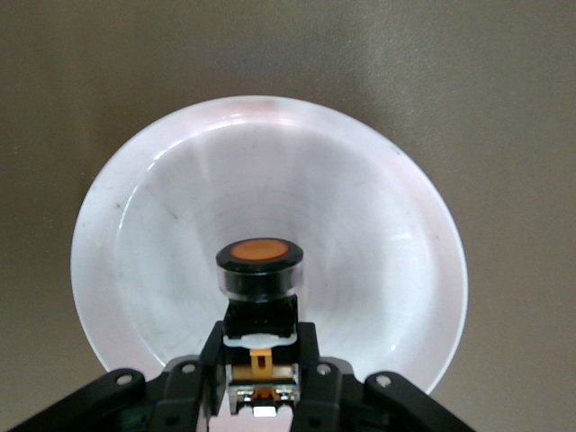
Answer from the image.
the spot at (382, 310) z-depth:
0.18m.
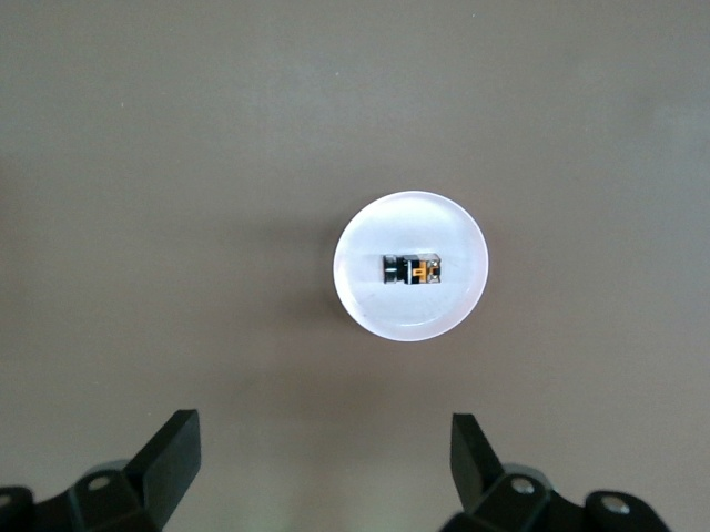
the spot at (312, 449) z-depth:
0.58m.
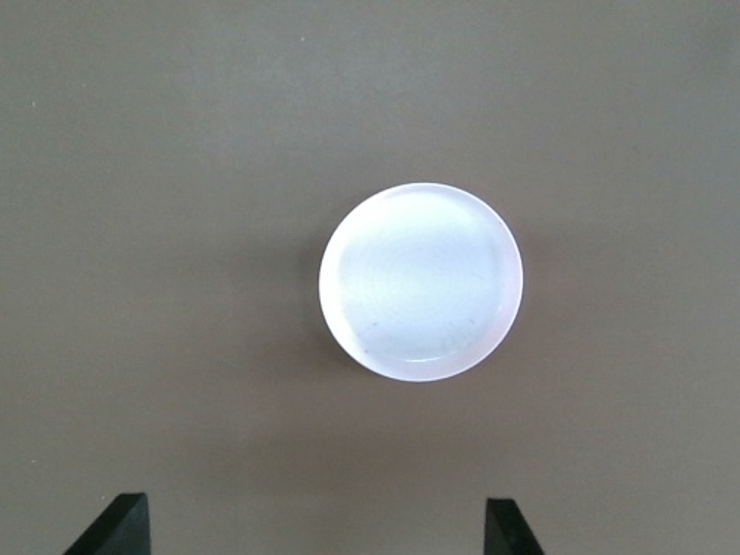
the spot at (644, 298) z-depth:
0.55m.
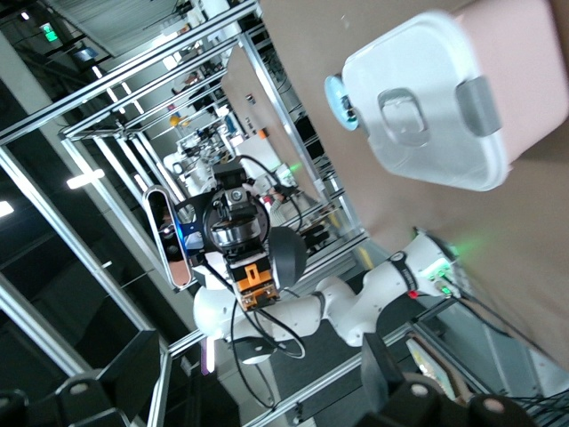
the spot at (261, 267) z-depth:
0.37m.
